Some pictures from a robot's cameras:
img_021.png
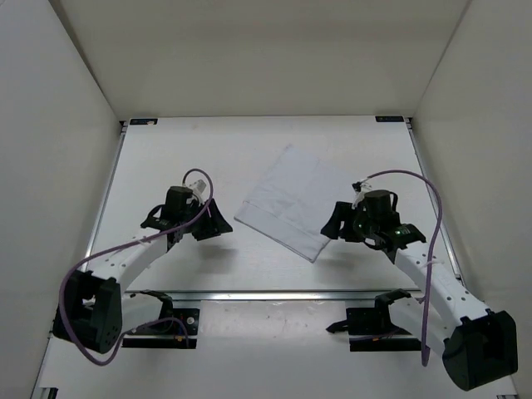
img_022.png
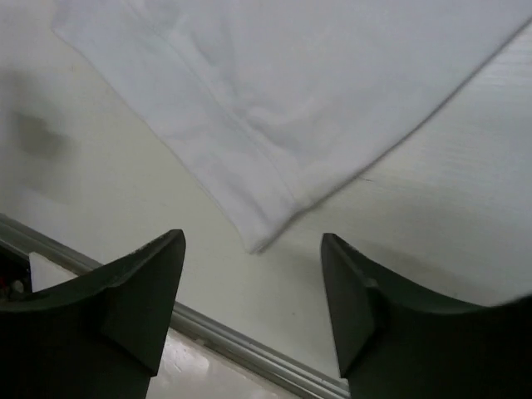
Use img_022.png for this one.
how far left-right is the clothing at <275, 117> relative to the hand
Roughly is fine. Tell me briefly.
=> Roughly 1 centimetre right for the clothing at <275, 117>.
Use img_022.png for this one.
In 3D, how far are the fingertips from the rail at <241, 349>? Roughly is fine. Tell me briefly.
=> Estimated at 18 centimetres.
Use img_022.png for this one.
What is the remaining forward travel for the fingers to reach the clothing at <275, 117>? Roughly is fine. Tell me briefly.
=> 11 centimetres.
